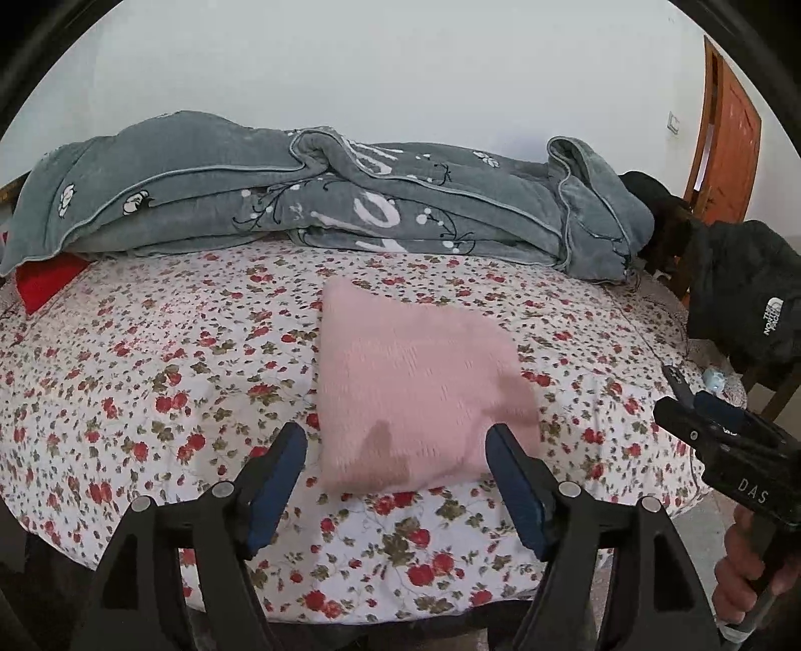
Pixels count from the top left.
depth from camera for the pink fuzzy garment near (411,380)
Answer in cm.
Somewhere near 26.2 centimeters.

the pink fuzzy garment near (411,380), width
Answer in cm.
Around 19.3 centimeters, I'd say.

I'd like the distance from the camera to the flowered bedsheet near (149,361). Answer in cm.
Around 29.7 centimeters.

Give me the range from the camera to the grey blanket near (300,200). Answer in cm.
Depth: 51.5 centimeters.

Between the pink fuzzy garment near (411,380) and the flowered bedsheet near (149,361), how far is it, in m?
~0.325 meters

